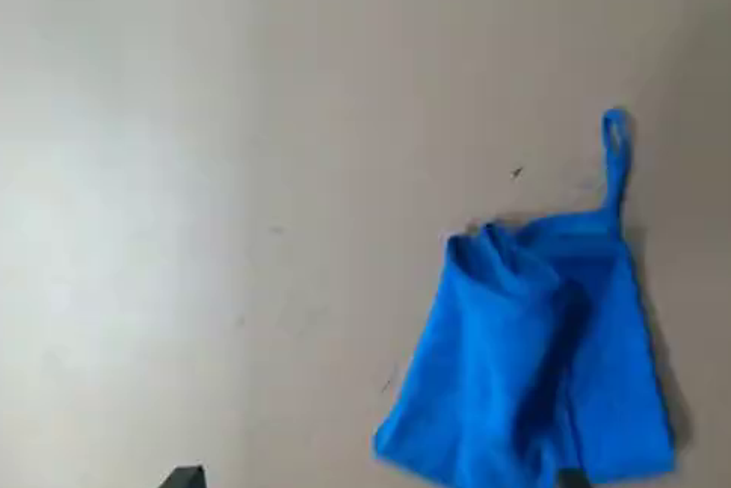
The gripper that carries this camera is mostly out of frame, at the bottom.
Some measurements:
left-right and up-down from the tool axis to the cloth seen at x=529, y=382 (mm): 68 right / 24 down
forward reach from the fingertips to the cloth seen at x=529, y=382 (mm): 154
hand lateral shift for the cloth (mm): 68 right
